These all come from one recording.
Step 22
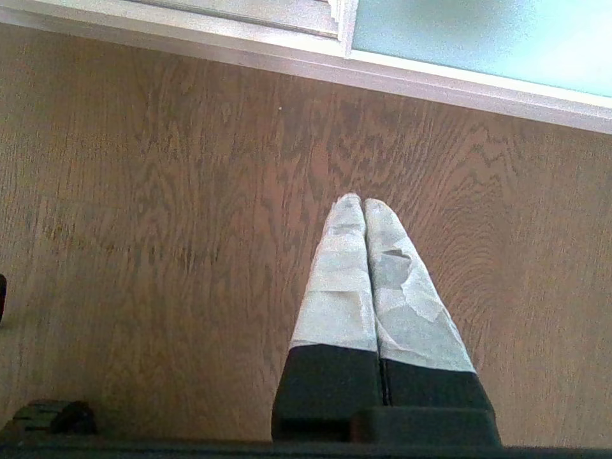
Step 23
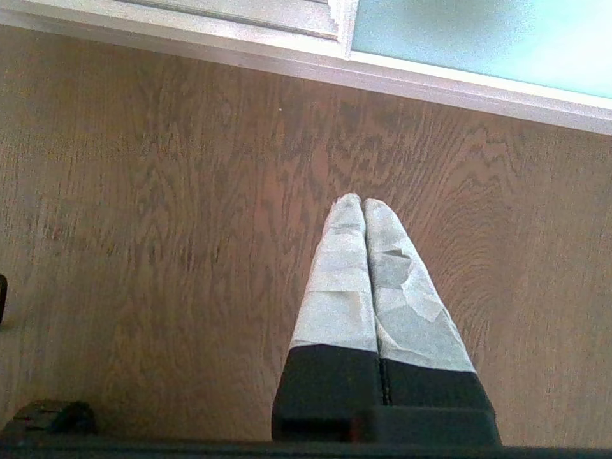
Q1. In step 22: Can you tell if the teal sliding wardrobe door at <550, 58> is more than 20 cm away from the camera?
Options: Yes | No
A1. Yes

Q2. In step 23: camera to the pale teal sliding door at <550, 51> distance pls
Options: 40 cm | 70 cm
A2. 40 cm

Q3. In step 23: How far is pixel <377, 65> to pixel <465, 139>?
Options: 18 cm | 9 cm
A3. 18 cm

